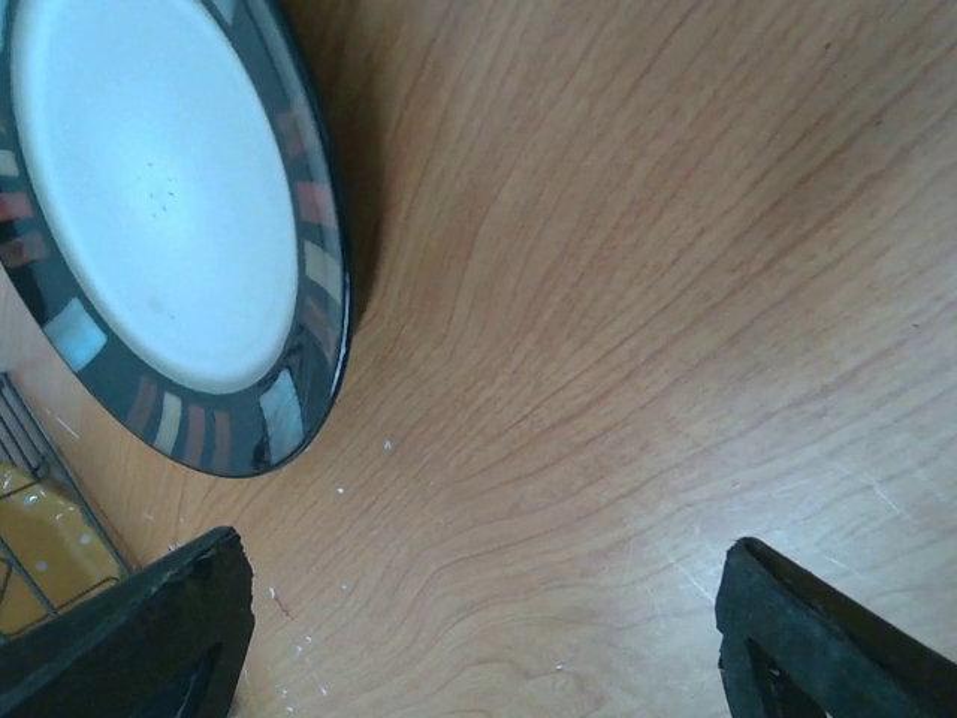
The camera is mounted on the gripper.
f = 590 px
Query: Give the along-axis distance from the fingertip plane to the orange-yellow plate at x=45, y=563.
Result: around 20.0 centimetres
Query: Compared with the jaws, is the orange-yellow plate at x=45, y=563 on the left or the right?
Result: left
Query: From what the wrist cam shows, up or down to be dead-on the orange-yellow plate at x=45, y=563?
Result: down
